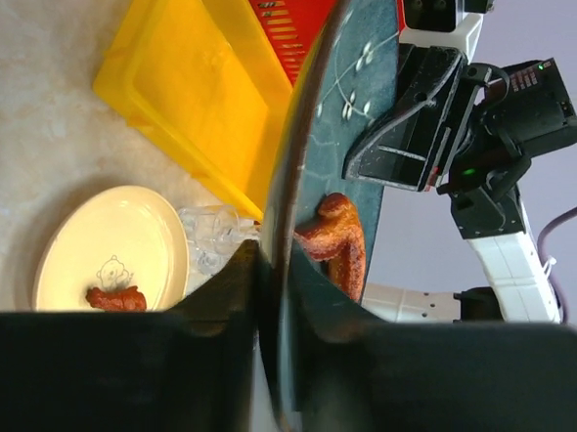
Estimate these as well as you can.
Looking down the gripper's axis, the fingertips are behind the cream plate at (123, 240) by 6 inches.
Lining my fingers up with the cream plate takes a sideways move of 6 inches to the left.
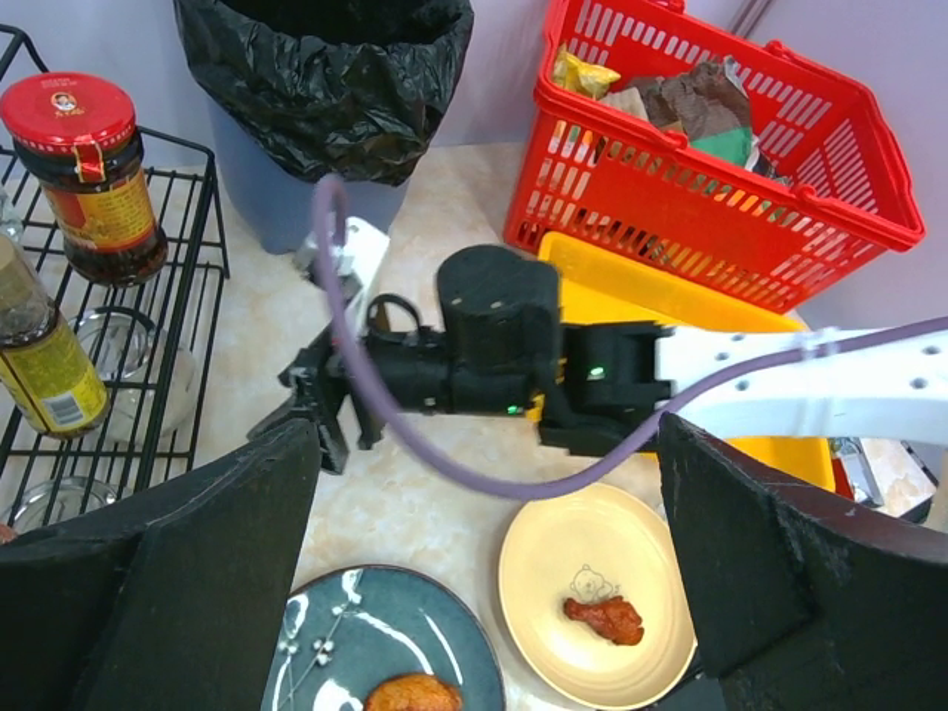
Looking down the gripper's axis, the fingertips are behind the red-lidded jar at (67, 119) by 9 inches.
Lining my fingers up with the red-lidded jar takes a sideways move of 9 inches to the left.
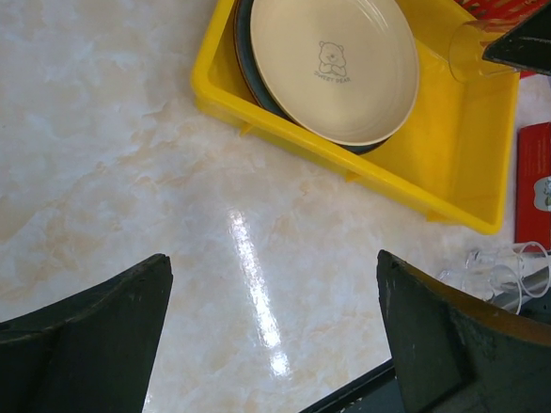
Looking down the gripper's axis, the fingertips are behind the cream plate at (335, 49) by 12 inches.
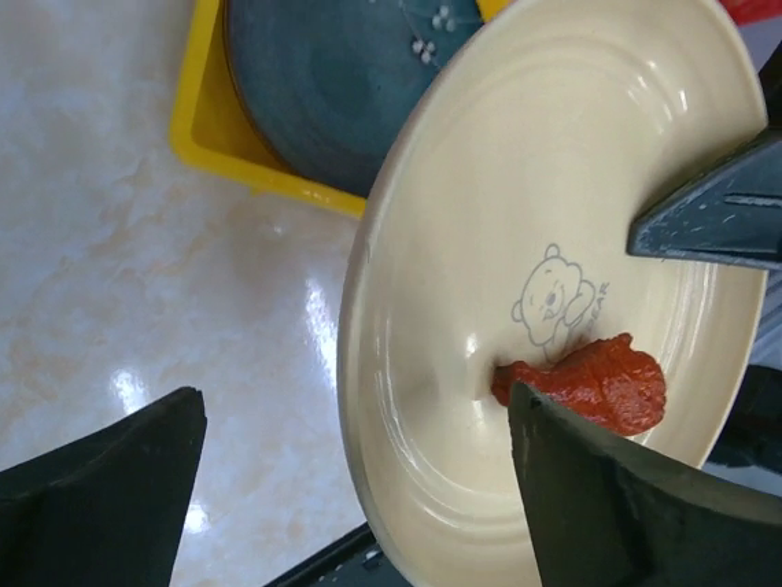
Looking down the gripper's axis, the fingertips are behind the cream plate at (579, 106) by 3 inches.
